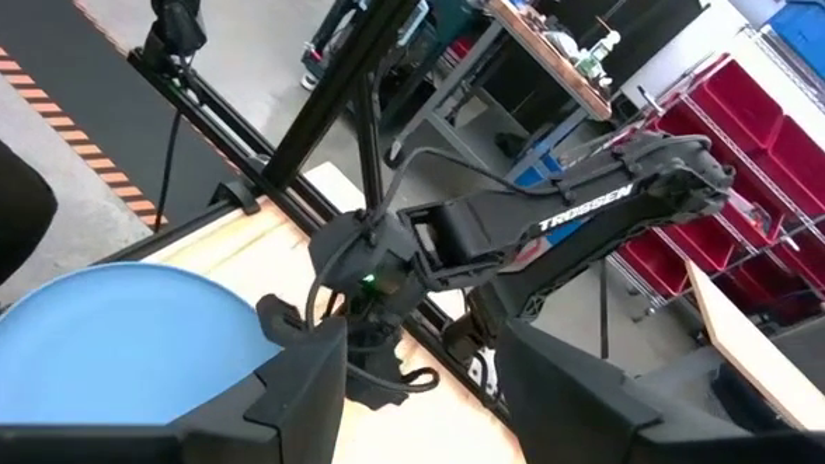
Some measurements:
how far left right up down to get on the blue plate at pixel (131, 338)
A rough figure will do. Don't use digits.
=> Left by twenty-five centimetres, then down by seventeen centimetres.
